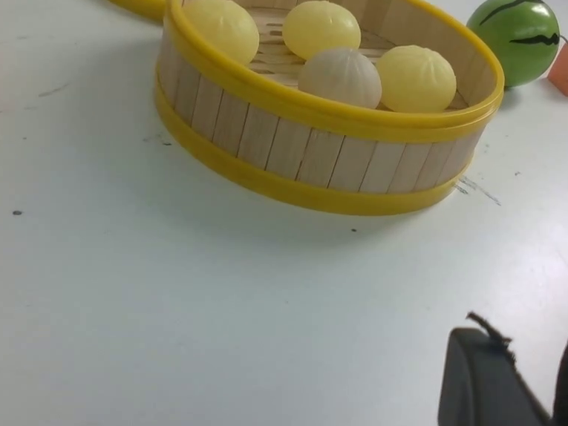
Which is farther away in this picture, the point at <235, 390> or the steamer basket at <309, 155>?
the steamer basket at <309, 155>
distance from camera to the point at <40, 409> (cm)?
25.2 cm
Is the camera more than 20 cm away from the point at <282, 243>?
yes
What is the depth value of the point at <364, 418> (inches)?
11.2 in
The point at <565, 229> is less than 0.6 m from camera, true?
yes
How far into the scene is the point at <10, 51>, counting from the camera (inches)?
17.2 in
